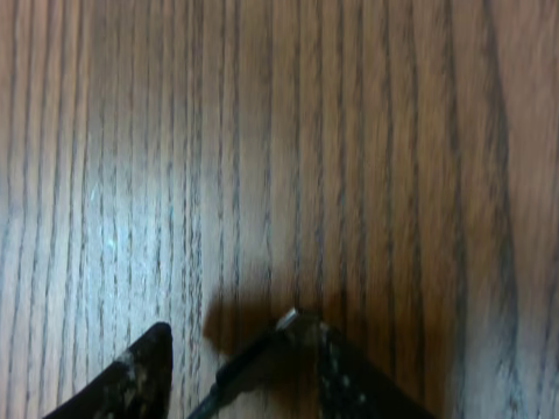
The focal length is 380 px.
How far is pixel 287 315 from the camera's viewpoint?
0.102 meters

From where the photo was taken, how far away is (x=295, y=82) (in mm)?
102

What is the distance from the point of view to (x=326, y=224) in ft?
0.330

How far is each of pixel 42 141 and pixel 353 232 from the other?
0.100 meters

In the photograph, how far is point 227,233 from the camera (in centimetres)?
10.5

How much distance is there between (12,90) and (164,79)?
56 mm

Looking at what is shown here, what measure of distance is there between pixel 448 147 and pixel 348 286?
0.042m

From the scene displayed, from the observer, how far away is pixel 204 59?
105mm

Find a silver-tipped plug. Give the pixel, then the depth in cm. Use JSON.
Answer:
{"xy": [285, 317], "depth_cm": 10.2}

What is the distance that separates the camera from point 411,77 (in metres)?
0.096

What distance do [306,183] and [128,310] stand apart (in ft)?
0.217

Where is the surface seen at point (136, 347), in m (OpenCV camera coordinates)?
(-0.029, 0.028, 0.075)

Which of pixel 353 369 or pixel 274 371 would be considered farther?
pixel 274 371

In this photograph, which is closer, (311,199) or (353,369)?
(353,369)

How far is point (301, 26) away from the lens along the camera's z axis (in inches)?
3.97

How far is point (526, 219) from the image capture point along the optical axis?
9.3cm

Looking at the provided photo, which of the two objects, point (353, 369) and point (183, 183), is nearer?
point (353, 369)

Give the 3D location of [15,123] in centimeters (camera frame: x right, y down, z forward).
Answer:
(-8.7, -2.8, 11.7)
